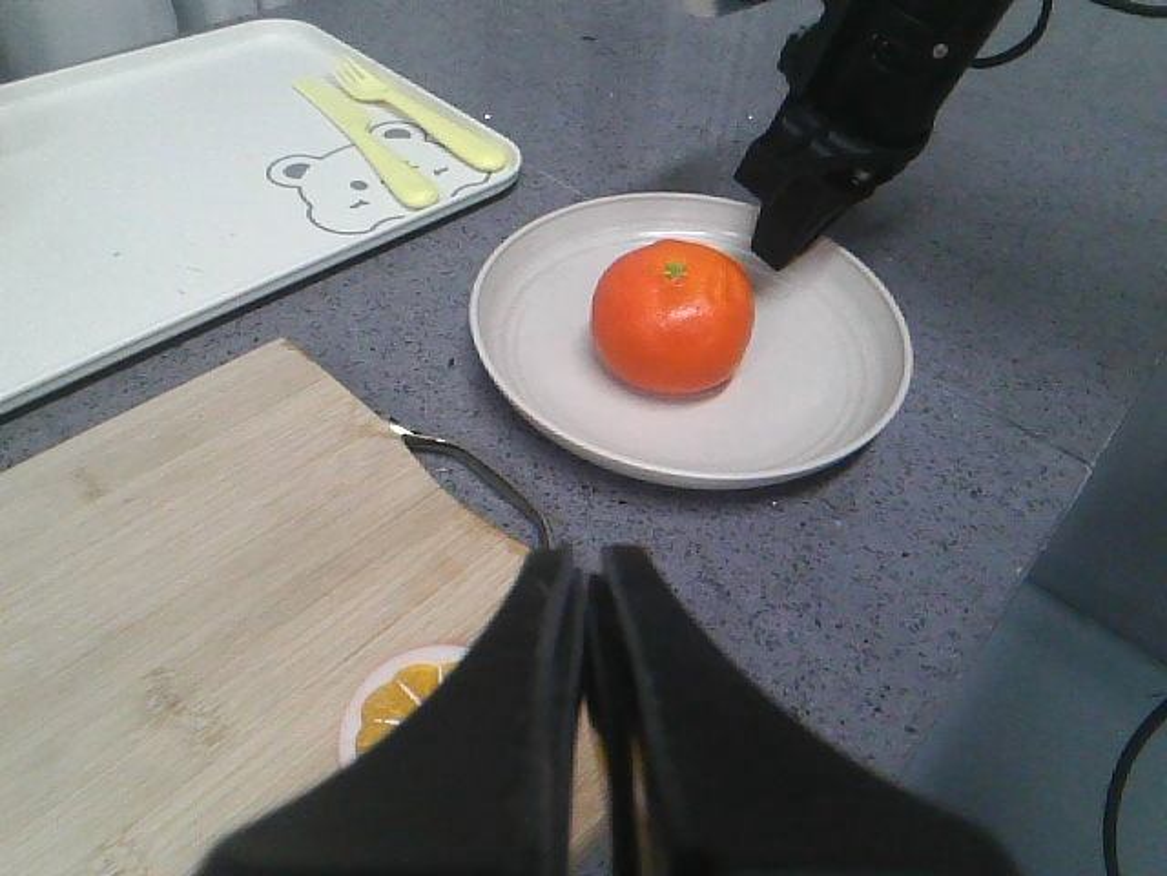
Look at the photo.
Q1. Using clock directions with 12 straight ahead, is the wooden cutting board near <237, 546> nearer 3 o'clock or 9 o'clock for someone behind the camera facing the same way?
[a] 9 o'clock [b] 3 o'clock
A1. a

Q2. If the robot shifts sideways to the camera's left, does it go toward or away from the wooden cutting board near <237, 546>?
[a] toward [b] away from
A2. a

